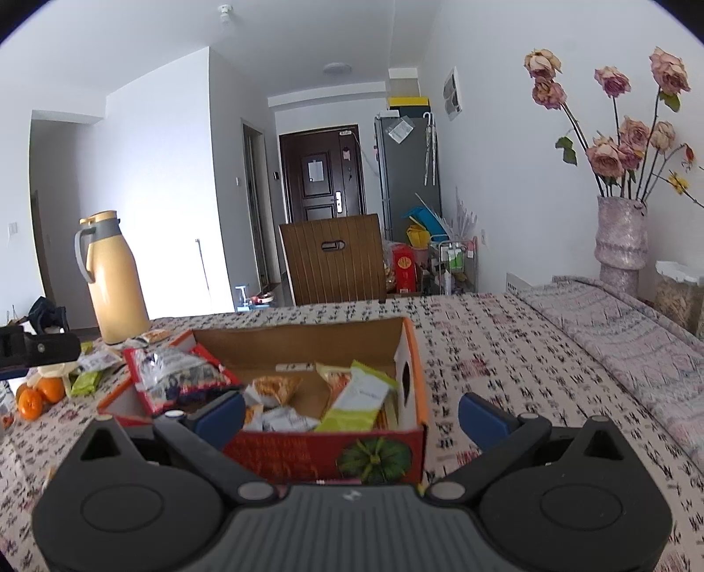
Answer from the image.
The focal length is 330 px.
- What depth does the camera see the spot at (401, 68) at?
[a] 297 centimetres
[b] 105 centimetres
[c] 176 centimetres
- a
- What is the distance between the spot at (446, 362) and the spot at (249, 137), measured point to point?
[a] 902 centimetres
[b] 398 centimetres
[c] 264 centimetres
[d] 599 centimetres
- b
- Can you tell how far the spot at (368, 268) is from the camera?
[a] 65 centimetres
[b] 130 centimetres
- b
